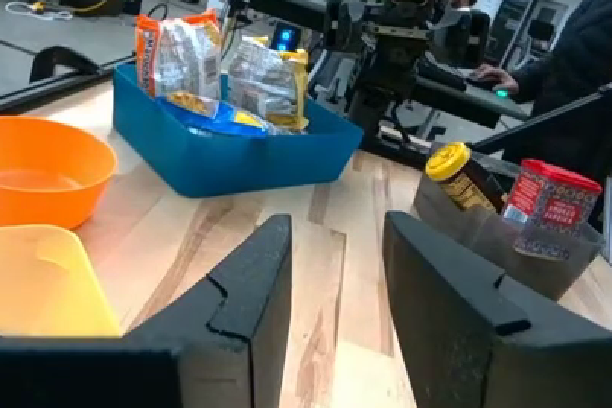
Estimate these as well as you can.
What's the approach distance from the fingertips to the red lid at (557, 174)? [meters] 0.314 meters
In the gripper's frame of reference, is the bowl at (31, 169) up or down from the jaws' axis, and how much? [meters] down by 0.101 meters
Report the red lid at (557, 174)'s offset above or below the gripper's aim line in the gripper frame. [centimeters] down by 12.0 centimeters
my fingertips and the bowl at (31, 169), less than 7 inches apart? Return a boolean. false
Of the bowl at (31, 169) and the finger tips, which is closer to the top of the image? the bowl at (31, 169)
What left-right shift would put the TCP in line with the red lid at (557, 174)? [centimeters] right by 22.8 centimeters
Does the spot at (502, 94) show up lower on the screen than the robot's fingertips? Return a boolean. false
